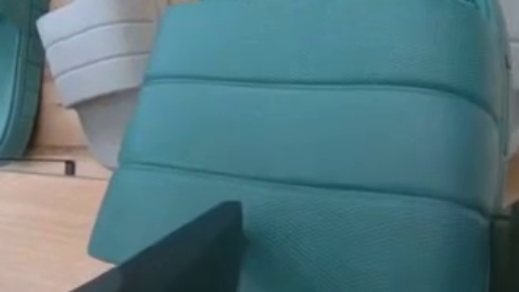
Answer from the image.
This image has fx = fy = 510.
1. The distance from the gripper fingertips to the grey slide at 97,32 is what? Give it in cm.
32.7 cm
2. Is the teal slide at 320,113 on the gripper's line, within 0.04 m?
yes
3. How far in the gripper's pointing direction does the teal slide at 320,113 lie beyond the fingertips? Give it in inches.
0.6 in
